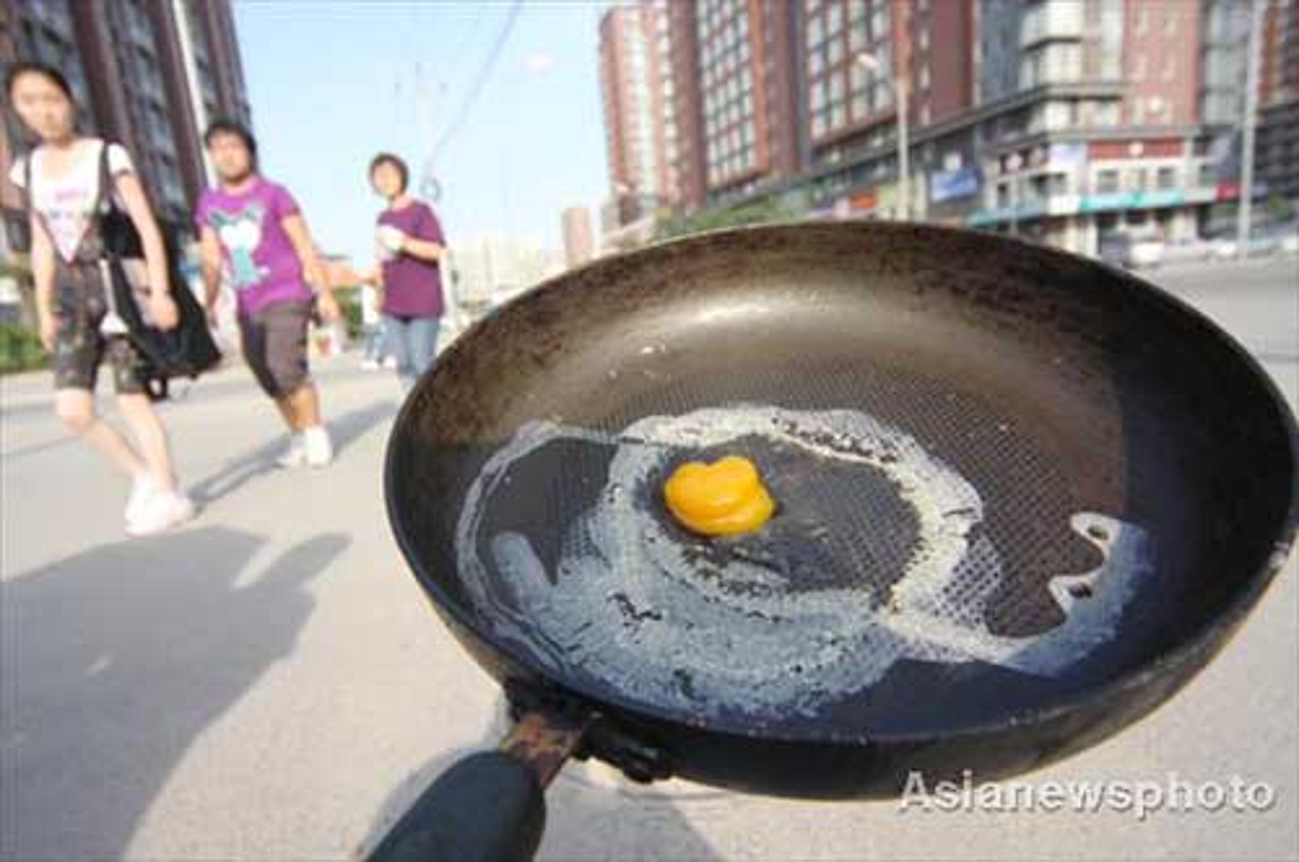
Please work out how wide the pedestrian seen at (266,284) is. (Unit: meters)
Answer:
Roughly 0.55 m
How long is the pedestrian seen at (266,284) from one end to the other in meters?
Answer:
Roughly 1.67 m
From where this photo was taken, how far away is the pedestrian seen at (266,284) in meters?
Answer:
Roughly 4.36 m
